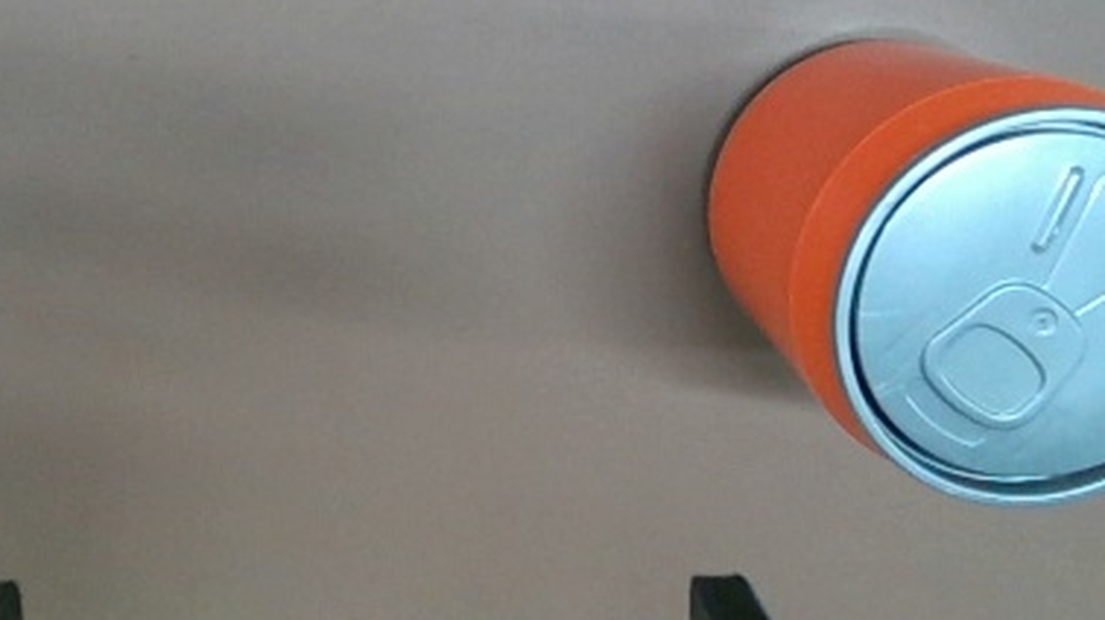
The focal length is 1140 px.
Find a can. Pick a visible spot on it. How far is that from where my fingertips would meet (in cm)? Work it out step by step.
Where the fingertips would meet: at (359, 595), depth: about 16.4 cm
Can: at (1001, 273), depth: about 44.6 cm
Ahead = object depth - fingertip depth = 44.6 - 16.4 = 28.2 cm
Right of the fingertips: about 23.6 cm
Down from the fingertips: about -2.4 cm
Total distance = sqrt(ahead^2 + right^2 + down^2) = sqrt(28.2^2 + 23.6^2 + (-2.4)^2) = 36.9 cm
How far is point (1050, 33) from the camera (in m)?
0.63
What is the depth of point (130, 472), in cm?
70.6
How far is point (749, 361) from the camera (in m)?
0.67
